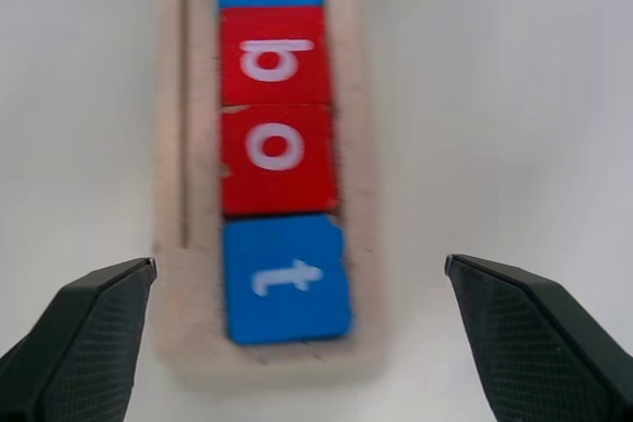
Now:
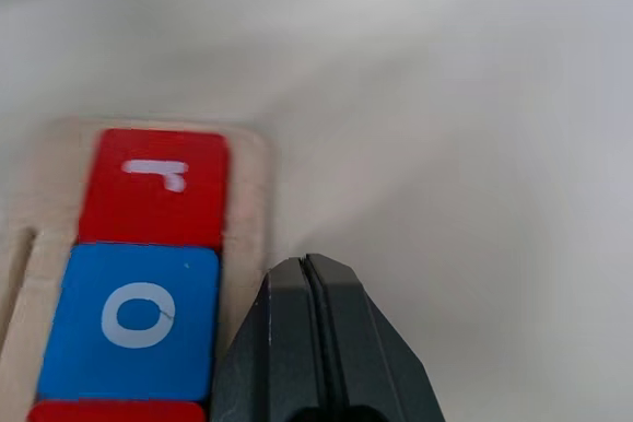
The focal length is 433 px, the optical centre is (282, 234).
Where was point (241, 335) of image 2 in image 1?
on the gripper
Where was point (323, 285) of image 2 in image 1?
on the gripper
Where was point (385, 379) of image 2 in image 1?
on the gripper
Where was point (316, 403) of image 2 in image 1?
on the gripper
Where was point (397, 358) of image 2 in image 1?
on the gripper
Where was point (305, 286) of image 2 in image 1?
on the gripper
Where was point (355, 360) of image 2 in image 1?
on the gripper
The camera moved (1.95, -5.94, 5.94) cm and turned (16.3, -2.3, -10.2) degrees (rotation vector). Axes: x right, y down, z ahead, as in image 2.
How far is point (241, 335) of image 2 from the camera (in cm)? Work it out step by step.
In image 1: it moves with the camera, so can't triangulate
Depth by eye ≈ 7.1 cm
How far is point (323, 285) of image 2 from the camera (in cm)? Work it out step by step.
In image 1: it moves with the camera, so can't triangulate
Depth by eye ≈ 7.5 cm
